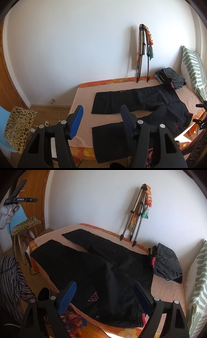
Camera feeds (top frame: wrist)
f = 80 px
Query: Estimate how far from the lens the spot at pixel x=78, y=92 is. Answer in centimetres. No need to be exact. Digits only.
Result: 68
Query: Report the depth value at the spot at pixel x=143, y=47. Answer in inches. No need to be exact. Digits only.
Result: 21
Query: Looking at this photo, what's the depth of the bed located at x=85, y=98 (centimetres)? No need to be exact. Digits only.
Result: 60
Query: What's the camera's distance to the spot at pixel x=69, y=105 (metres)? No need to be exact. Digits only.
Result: 1.02
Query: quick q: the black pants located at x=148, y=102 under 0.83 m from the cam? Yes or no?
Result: yes
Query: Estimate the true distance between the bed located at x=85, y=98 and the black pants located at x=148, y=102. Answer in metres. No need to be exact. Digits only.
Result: 0.46
